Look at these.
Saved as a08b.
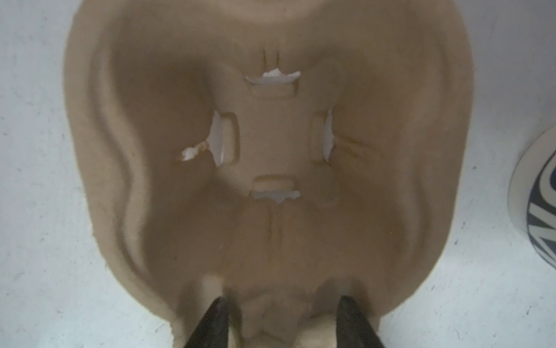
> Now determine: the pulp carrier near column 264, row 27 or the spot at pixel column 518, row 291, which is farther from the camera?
spot at pixel column 518, row 291
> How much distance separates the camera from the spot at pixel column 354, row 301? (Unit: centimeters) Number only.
8.7
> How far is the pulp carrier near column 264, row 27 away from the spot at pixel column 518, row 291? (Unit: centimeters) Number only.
16.5
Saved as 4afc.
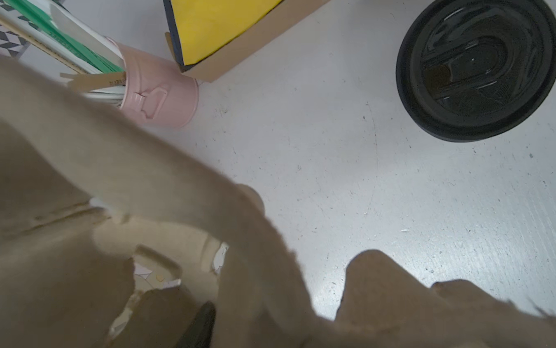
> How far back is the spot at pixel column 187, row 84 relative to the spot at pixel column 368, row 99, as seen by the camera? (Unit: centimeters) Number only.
7.3
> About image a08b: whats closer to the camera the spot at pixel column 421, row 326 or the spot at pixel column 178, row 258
spot at pixel column 178, row 258
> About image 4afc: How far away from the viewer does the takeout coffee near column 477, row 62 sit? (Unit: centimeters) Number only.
16.6
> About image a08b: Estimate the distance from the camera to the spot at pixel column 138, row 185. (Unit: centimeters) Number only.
7.5
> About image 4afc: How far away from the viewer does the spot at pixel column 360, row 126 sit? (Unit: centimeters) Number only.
30.7
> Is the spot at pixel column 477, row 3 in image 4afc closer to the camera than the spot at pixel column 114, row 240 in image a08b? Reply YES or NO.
NO
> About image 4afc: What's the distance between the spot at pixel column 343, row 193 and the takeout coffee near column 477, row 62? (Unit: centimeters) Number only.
18.4
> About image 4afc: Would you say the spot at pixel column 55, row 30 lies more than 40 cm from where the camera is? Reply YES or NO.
NO
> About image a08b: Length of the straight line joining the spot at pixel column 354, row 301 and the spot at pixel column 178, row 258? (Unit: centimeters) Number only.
5.5
